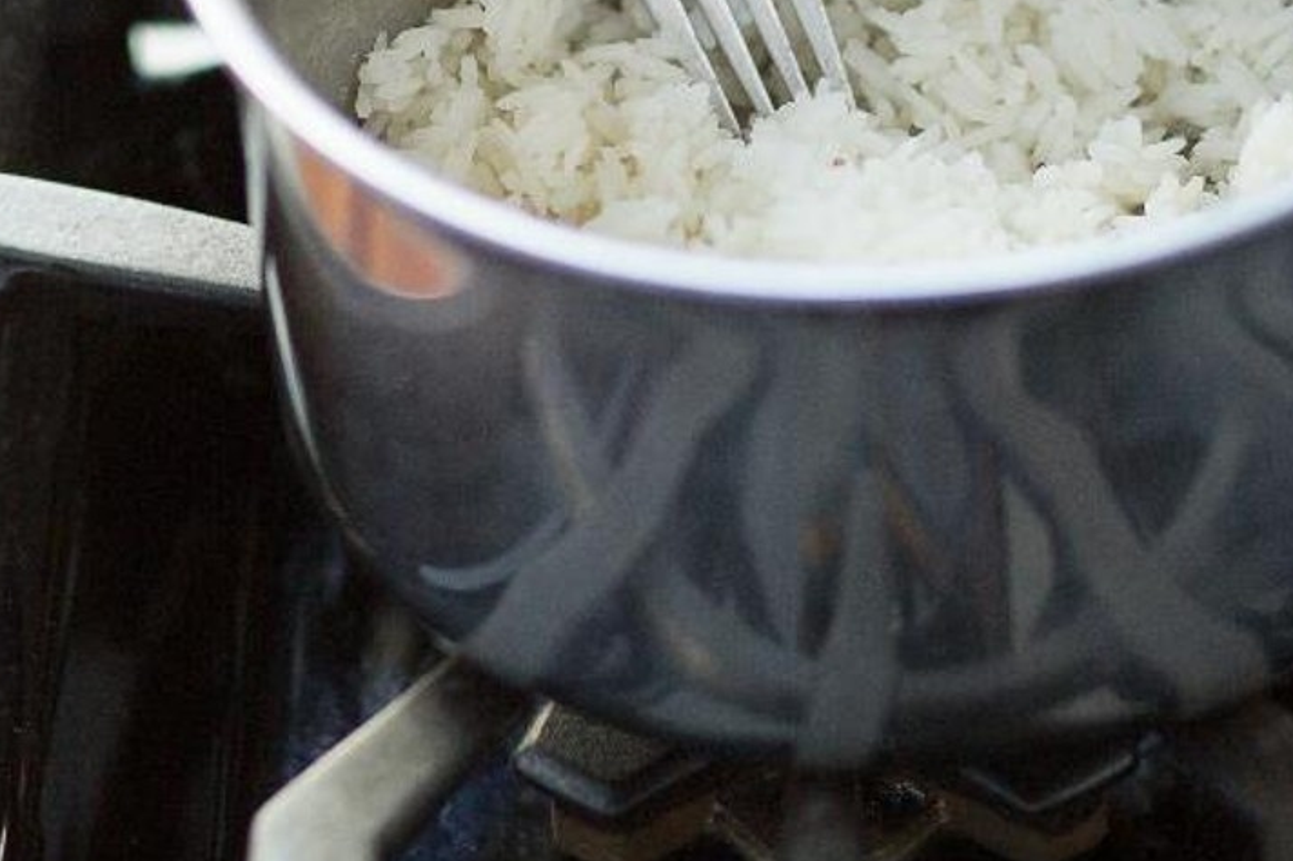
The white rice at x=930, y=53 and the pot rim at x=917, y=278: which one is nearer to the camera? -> The pot rim
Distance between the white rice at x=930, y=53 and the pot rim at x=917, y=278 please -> 6.0 inches
